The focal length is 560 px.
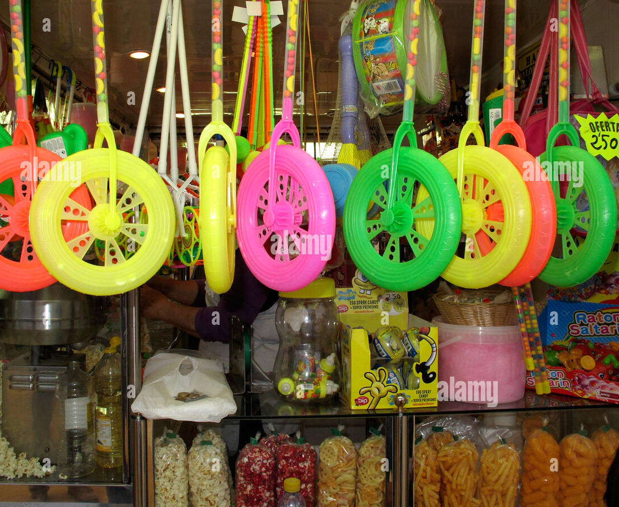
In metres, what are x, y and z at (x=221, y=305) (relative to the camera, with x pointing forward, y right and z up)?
(1.63, -0.25, -0.15)

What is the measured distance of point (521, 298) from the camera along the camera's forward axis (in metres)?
1.45

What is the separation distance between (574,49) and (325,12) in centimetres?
69

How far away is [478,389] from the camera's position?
4.57ft

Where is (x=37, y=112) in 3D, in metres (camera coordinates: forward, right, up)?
(1.59, -0.77, 0.40)

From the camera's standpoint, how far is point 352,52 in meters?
1.21

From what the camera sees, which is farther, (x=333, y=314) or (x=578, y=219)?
(x=333, y=314)

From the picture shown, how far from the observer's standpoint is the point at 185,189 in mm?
1028

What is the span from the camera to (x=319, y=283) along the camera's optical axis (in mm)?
1389

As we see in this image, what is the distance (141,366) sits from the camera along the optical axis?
1.35 m

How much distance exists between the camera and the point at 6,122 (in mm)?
1596

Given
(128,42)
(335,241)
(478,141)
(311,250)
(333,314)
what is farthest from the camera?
(128,42)

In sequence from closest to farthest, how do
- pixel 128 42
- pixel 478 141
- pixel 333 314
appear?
pixel 478 141
pixel 333 314
pixel 128 42

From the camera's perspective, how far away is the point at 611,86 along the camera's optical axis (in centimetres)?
159

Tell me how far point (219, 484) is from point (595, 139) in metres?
1.13

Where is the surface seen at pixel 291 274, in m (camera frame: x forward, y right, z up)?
(0.87, -0.03, -0.03)

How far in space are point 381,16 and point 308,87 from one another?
1.13 meters

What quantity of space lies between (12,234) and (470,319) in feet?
3.46

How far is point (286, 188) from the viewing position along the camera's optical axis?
914 millimetres

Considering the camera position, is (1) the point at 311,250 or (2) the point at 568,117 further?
(2) the point at 568,117

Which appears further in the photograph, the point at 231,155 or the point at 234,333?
the point at 234,333

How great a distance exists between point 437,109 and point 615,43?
0.70m

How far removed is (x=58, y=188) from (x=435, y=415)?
3.15 feet
